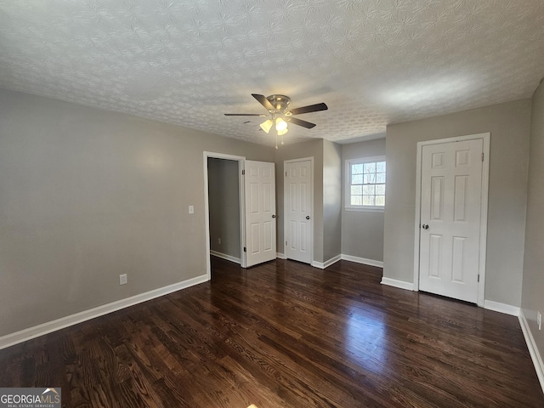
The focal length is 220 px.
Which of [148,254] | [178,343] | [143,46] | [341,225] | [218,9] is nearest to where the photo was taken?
[218,9]

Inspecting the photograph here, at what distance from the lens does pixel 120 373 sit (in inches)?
70.9

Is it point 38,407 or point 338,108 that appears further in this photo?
point 338,108

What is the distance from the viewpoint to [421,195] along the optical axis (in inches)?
122

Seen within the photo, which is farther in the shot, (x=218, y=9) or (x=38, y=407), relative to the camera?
(x=38, y=407)

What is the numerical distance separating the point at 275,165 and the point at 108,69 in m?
3.37

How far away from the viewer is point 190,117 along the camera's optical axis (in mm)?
2932

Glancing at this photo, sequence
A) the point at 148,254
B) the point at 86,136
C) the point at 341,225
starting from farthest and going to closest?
1. the point at 341,225
2. the point at 148,254
3. the point at 86,136

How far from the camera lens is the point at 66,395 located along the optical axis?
160 centimetres

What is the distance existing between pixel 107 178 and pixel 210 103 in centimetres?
154

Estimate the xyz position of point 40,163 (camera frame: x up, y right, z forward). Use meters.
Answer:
(0.41, -2.34, 2.27)

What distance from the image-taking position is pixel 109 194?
107 inches

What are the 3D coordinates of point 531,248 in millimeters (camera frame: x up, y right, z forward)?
(-429, 2497, 2162)

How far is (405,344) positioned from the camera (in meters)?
2.10

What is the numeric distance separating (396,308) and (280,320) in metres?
1.46

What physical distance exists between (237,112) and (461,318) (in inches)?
138

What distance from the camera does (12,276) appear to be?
215 centimetres

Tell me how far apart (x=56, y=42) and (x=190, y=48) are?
86cm

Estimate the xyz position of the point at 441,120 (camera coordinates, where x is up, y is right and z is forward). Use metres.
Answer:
(1.08, 2.19, 2.91)

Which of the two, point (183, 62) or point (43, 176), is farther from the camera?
point (43, 176)

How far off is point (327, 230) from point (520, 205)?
254cm

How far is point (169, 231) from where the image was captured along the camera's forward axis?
326 cm

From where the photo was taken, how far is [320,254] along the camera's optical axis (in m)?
4.25
